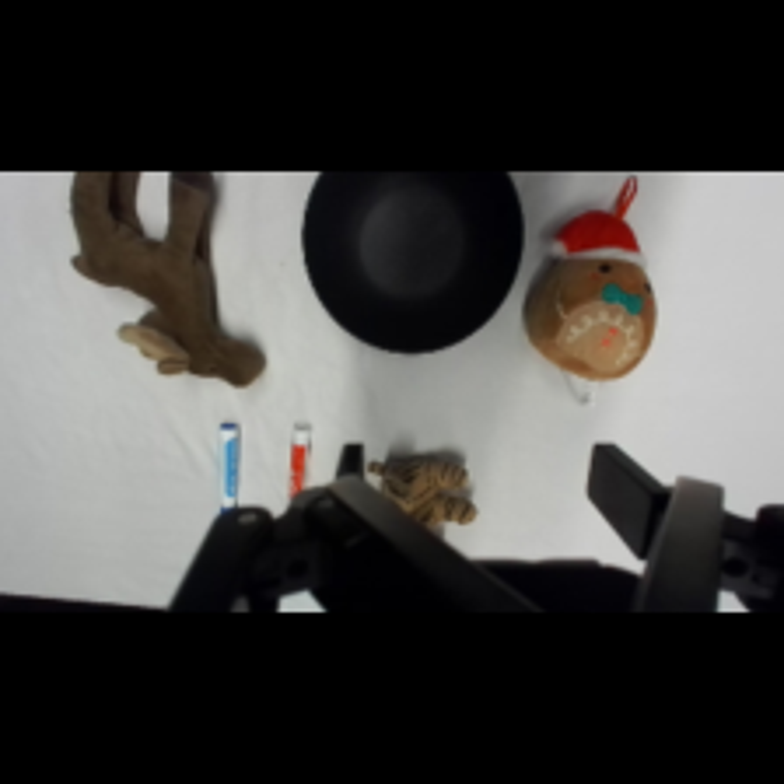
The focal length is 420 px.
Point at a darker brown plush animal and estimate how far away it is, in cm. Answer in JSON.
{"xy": [166, 281], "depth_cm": 35.7}
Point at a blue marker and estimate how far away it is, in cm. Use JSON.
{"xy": [229, 460], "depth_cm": 45.3}
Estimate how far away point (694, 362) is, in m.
0.424
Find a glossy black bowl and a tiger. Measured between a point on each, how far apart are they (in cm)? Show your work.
Glossy black bowl: at (414, 257), depth ≈ 39.0 cm
Tiger: at (425, 484), depth ≈ 43.7 cm
Offset across the image ≈ 22.1 cm
Depth offset = 43.7 − 39.0 = 4.7 cm
Distance = √(offset across the image² + depth offset²) = √(22.1² + 4.7²) = 22.6 cm
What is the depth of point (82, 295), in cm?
41.0
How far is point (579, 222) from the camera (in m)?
0.354
